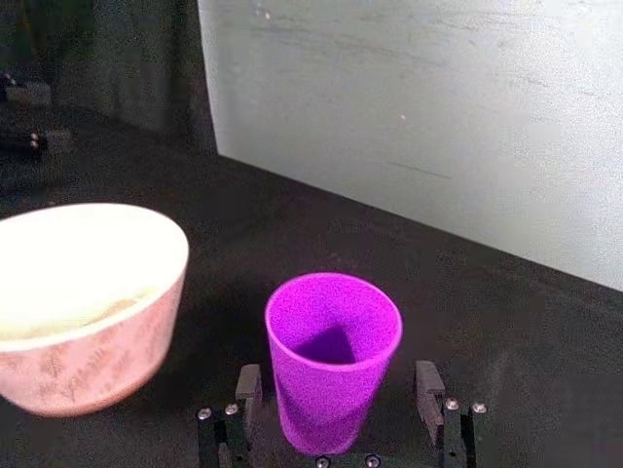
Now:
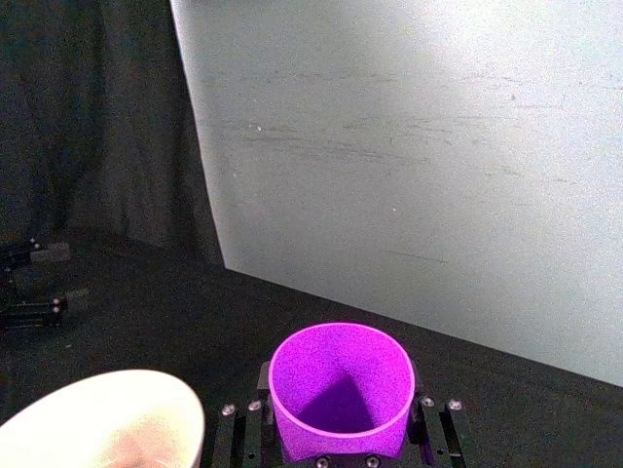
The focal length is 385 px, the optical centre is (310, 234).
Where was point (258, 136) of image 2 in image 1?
[265, 24]
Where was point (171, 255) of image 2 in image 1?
[164, 139]
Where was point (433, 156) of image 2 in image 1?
[452, 58]
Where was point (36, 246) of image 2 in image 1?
[12, 82]
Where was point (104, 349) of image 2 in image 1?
hidden
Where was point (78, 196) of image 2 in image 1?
[66, 73]
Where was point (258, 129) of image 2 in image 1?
[266, 16]
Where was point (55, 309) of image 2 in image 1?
[34, 144]
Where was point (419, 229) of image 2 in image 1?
[425, 140]
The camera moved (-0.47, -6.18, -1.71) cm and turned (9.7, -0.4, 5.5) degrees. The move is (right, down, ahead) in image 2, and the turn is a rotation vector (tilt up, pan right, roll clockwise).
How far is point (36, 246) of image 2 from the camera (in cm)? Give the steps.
Same point in image 1: (12, 82)
Lens distortion: small
With the camera's turn undone = (12, 82) rotated by (-9.7, 0.4, -5.5) degrees = (20, 181)
Shift in y = 181 - 246 = -65 px
Pixels from centre = 181 - 234 = -53 px
Depth = (focal length * move down - pixels from centre * move ahead) / shift = (385 * (-6.18) - (-53) * (-1.71)) / (-65) = (-2379.3 - 90.63) / (-65) = -2469.93 / (-65) = 38.0 cm
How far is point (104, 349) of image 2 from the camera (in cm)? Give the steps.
Same point in image 1: hidden, so can't triangulate
Depth ≈ 44.3 cm
